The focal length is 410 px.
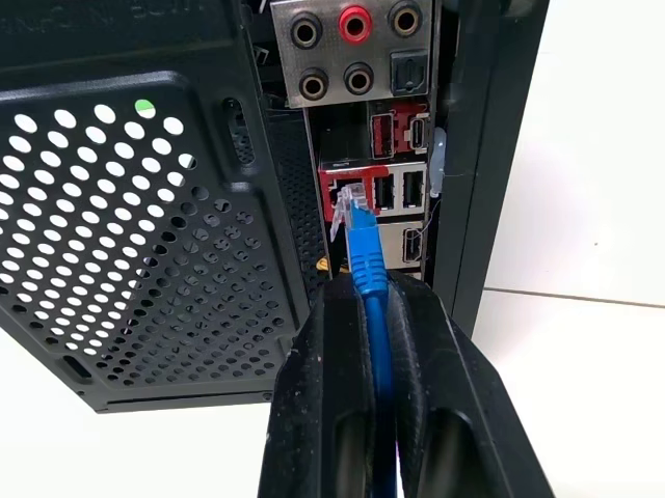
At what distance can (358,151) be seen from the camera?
4.66 inches

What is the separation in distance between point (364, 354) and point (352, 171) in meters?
0.066

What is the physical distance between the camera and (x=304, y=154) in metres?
0.123

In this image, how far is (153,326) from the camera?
0.163m

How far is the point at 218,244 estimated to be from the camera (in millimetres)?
134

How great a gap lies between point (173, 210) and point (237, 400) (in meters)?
0.124

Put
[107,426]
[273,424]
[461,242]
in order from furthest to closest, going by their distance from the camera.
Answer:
[107,426], [461,242], [273,424]

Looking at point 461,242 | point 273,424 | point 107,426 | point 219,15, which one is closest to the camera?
point 273,424

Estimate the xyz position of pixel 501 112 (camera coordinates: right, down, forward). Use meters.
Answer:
(0.042, -0.033, 0.099)

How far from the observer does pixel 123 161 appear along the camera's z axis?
110mm

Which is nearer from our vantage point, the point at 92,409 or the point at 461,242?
the point at 461,242

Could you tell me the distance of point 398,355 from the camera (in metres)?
0.071

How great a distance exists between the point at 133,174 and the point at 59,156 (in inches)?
0.74

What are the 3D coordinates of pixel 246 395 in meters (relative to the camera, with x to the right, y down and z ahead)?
(-0.040, 0.074, 0.205)

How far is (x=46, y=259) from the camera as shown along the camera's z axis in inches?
5.27

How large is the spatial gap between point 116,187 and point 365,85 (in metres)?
0.075

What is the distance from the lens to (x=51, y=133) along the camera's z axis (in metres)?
0.104

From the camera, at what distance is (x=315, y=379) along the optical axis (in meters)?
0.062

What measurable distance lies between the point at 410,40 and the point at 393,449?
86mm

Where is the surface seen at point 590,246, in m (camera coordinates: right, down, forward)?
(0.157, -0.002, 0.242)

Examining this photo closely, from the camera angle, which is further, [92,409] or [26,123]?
[92,409]

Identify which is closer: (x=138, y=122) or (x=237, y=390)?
(x=138, y=122)

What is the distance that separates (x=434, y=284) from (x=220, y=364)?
0.105 meters
